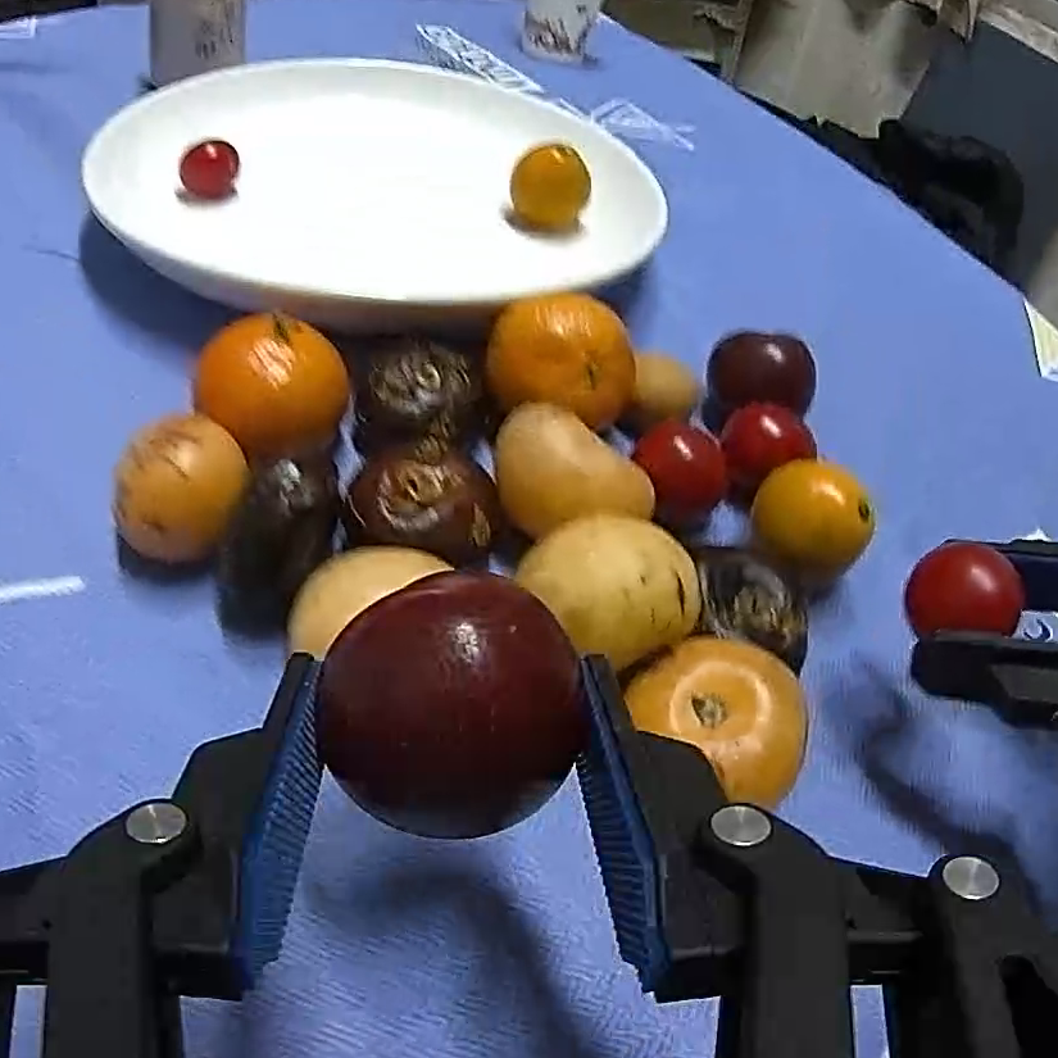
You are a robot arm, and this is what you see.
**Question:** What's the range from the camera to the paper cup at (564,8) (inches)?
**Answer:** It's roughly 22 in from the lens.

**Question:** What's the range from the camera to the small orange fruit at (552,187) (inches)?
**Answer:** It's roughly 13 in from the lens.

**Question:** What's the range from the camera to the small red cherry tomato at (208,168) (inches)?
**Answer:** It's roughly 12 in from the lens.

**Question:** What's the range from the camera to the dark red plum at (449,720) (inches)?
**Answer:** It's roughly 4 in from the lens.

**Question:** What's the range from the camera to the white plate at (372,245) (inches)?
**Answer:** It's roughly 12 in from the lens.

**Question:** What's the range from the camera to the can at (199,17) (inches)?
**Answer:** It's roughly 16 in from the lens.

